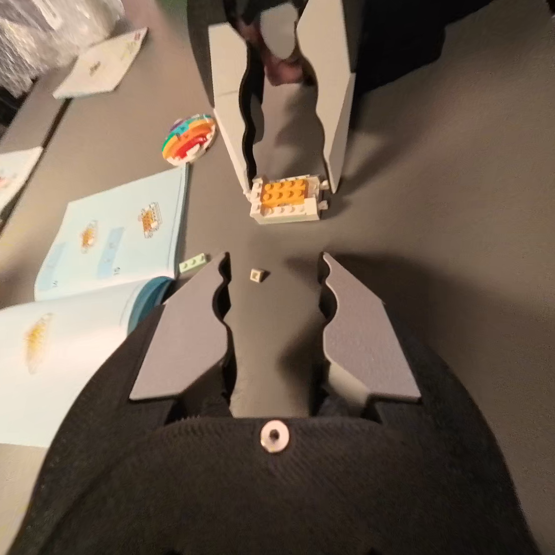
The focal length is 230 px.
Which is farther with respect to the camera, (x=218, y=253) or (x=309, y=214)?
(x=218, y=253)

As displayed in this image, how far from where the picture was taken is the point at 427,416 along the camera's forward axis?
0.058 meters

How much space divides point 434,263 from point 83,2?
0.617 meters

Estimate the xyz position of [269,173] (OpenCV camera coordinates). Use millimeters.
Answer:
(-7, -89, 199)

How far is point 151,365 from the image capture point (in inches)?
2.71

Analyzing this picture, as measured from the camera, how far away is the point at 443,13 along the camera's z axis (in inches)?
7.12

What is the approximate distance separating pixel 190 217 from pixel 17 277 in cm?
23.3

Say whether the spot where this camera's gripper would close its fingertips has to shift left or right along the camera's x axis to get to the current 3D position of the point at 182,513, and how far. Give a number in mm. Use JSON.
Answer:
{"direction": "left", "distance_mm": 17}

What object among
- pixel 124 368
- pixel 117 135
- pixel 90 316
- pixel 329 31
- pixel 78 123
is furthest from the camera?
pixel 78 123

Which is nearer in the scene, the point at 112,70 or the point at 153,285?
the point at 153,285

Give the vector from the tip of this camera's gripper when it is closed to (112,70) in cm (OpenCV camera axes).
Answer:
(-26.4, -31.6, 22.1)

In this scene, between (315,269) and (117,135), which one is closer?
(315,269)

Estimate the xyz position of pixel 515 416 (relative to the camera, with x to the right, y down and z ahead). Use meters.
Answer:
(0.108, 0.063, 0.105)

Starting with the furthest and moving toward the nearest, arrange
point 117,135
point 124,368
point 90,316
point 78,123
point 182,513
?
1. point 78,123
2. point 117,135
3. point 90,316
4. point 124,368
5. point 182,513

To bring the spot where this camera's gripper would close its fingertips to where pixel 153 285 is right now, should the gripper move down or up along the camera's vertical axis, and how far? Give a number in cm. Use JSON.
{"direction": "down", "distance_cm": 2.1}

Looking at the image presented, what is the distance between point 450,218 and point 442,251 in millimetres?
22

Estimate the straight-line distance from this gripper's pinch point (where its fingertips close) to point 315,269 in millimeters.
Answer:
28

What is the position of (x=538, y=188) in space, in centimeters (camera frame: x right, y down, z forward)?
(14.7, -5.0, 13.1)

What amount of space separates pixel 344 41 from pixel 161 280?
188 millimetres

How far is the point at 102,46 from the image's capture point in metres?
0.411

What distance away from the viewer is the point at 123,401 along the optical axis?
0.060 metres

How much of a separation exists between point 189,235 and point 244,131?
0.096 m

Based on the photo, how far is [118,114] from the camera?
1.053 feet

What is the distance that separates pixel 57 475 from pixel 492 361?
0.164m

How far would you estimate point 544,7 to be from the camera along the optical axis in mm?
166

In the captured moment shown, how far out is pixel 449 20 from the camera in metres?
0.187

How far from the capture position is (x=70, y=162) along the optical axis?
0.319 metres
